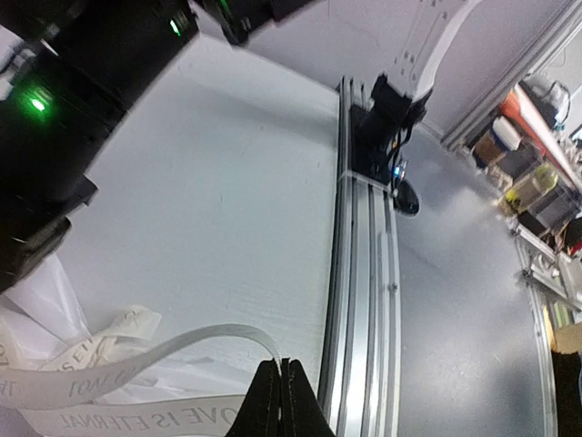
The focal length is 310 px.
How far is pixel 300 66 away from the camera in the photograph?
61.2 cm

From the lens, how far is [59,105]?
0.295 feet

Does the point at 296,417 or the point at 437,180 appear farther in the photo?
the point at 437,180

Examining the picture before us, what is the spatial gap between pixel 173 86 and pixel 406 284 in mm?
446

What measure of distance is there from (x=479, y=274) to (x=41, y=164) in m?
0.612

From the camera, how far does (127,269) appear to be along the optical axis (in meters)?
0.267

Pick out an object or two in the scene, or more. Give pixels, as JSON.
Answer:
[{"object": "ribbon", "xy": [137, 369]}]

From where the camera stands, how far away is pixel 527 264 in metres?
0.602

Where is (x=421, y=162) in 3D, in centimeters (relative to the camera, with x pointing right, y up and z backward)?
(28.6, 10.4, -59.2)

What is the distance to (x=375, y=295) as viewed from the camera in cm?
35.7

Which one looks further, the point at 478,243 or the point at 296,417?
the point at 478,243

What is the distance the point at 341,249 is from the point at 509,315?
15.88 inches

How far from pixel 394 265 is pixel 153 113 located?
0.386 m

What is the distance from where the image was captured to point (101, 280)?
0.818ft

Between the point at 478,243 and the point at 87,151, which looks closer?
the point at 87,151

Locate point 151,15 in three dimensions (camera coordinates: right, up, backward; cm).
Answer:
(-5.0, 7.4, -9.3)

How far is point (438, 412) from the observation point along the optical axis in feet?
0.987

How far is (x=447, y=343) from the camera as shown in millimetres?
365
